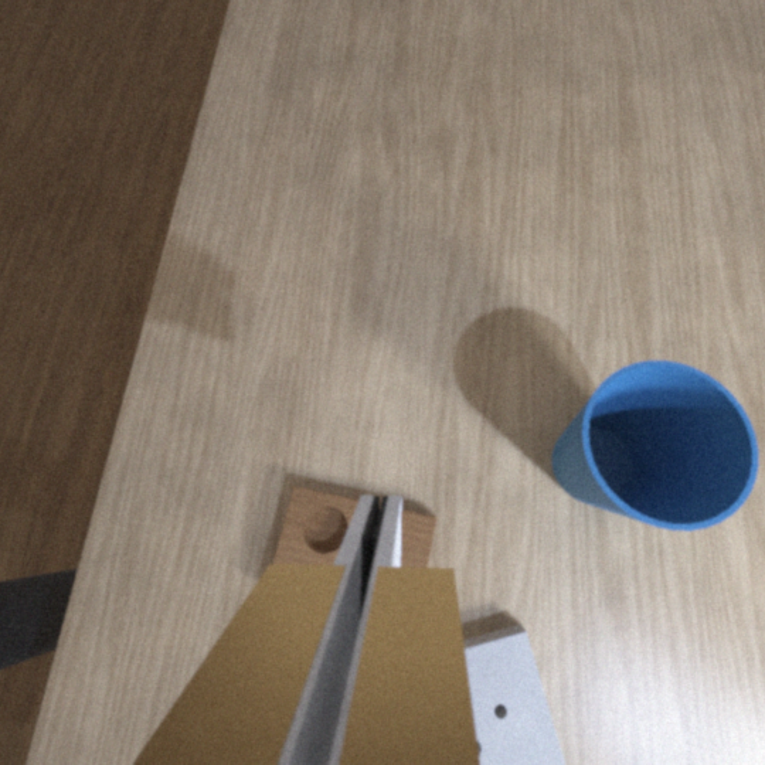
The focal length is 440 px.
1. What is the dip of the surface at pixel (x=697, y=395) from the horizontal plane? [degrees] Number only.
83
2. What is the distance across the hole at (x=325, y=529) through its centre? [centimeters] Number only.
3.1
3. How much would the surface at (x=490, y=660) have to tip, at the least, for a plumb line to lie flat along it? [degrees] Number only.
90
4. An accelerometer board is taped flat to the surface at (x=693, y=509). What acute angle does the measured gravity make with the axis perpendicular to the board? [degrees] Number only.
83
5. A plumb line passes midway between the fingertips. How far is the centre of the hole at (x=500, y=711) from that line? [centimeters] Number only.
12.2
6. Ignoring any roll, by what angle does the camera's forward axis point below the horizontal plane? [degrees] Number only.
73
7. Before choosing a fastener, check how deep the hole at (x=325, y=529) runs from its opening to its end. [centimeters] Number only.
1.3
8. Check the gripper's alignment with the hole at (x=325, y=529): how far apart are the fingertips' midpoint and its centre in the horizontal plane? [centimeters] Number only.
5.9
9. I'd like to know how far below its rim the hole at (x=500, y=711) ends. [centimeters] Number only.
0.9
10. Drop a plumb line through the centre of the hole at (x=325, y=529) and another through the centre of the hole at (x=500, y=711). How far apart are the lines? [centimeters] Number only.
15.3
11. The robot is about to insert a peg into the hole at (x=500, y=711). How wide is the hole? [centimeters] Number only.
0.8
